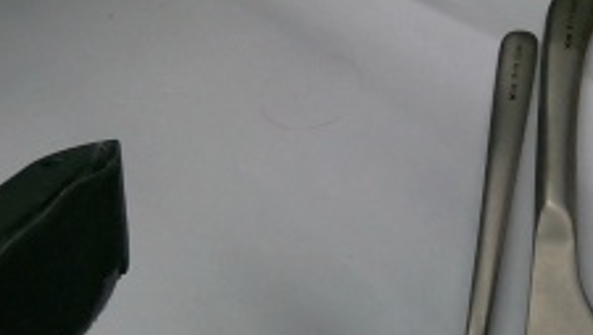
Let me check the distance from the point at (338, 212) to the fork at (496, 183). Give it in mm.
Approx. 48 mm
Please report the distance between the lens and the point at (177, 135). Give it in mm.
Approx. 216 mm
How far back from the lens is the fork at (496, 183)? Give it in mm.
Approx. 167 mm
Tell me the distance between the camera and the point at (32, 233). Give it in mm.
Approx. 68 mm
How far back from the lens is the point at (35, 25)? Give it in mm.
Approx. 290 mm
Tell me the distance from the viewpoint to the point at (167, 162). Give it in mm.
Approx. 208 mm
Please identify which of the point at (454, 51) and the point at (338, 212) is nearest the camera.
The point at (338, 212)
